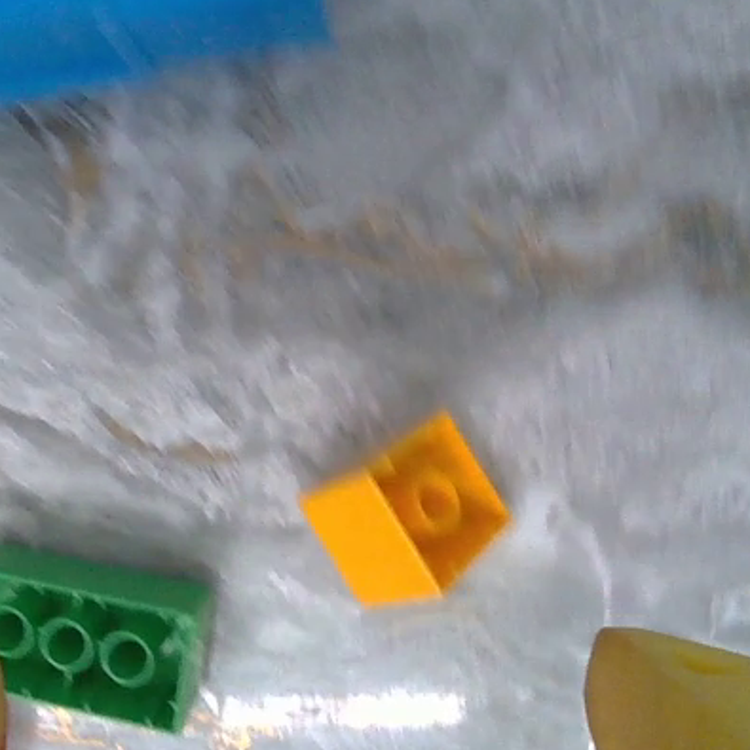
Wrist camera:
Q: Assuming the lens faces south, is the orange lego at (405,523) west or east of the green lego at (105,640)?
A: west
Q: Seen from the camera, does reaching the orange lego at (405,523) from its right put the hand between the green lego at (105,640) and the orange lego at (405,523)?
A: no
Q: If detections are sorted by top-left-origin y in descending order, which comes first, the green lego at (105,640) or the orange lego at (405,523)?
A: the green lego
